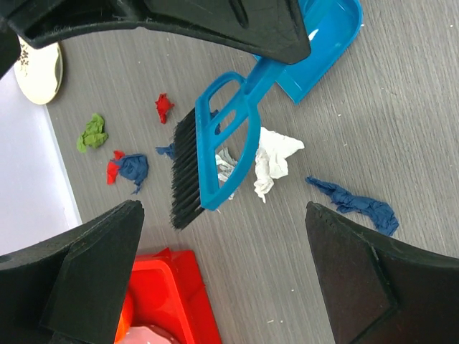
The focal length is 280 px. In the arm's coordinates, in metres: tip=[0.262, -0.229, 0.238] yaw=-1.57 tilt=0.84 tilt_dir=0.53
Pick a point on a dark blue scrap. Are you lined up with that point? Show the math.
Dark blue scrap: pixel (380, 211)
Spot straight below the gripper: (225, 207)
Error right in the picture ≈ 0.075 m
Error up in the picture ≈ -0.051 m
Picture right, in the arm's axes = (cos(yaw), sin(yaw)) = (cos(-1.57), sin(-1.57)) = (0.001, -1.000)
Picture up, in the arm's axes = (-sin(yaw), cos(yaw)) = (1.000, 0.001)
Move = error right * picture right + error up * picture up = 0.075 * (0.001, -1.000) + (-0.051) * (1.000, 0.001) = (-0.051, -0.075) m
Target = tip + move = (0.262, -0.229) + (-0.051, -0.075) = (0.211, -0.304) m
Length of the move = sqrt((-0.051)^2 + (-0.075)^2) = 0.091 m
Lined up (within 0.02 m)? 0.091 >= 0.02, so no
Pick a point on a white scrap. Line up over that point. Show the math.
White scrap: pixel (276, 147)
Spot straight below the gripper: (225, 207)
Error right in the picture ≈ -0.042 m (as if seen from straight overhead; perspective puts the point's pixel right of the landing spot)
Error up in the picture ≈ 0.016 m
Picture right, in the arm's axes = (cos(yaw), sin(yaw)) = (cos(-1.57), sin(-1.57)) = (0.001, -1.000)
Picture up, in the arm's axes = (-sin(yaw), cos(yaw)) = (1.000, 0.001)
Move = error right * picture right + error up * picture up = -0.042 * (0.001, -1.000) + 0.016 * (1.000, 0.001) = (0.016, 0.042) m
Target = tip + move = (0.262, -0.229) + (0.016, 0.042) = (0.278, -0.187) m
Length of the move = sqrt(0.016^2 + 0.042^2) = 0.045 m
Lined up to begin with (within 0.02 m)? 0.045 >= 0.02, so no
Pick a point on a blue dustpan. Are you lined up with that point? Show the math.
Blue dustpan: pixel (332, 34)
Spot straight below the gripper: (225, 207)
Error right in the picture ≈ 0.013 m
Error up in the picture ≈ 0.142 m
Picture right, in the arm's axes = (cos(yaw), sin(yaw)) = (cos(-1.57), sin(-1.57)) = (0.001, -1.000)
Picture up, in the arm's axes = (-sin(yaw), cos(yaw)) = (1.000, 0.001)
Move = error right * picture right + error up * picture up = 0.013 * (0.001, -1.000) + 0.142 * (1.000, 0.001) = (0.142, -0.013) m
Target = tip + move = (0.262, -0.229) + (0.142, -0.013) = (0.404, -0.242) m
Length of the move = sqrt(0.142^2 + (-0.013)^2) = 0.143 m
Lined up (within 0.02 m)? 0.143 >= 0.02, so no
